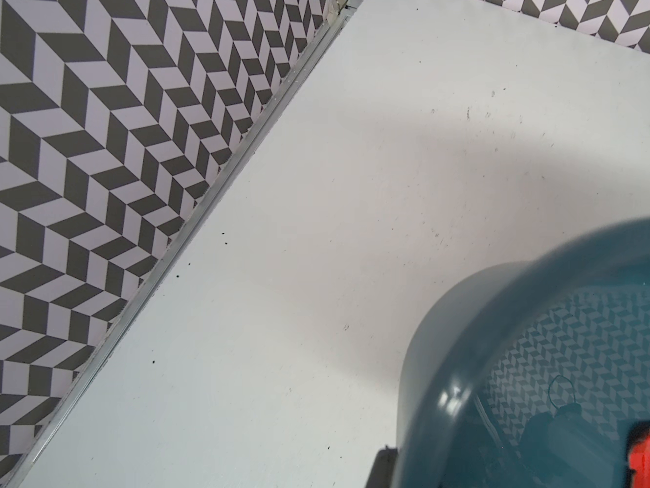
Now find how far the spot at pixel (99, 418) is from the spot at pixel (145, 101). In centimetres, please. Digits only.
25.9

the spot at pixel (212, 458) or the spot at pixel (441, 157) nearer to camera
spot at pixel (212, 458)

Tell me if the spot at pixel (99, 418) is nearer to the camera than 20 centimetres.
No.

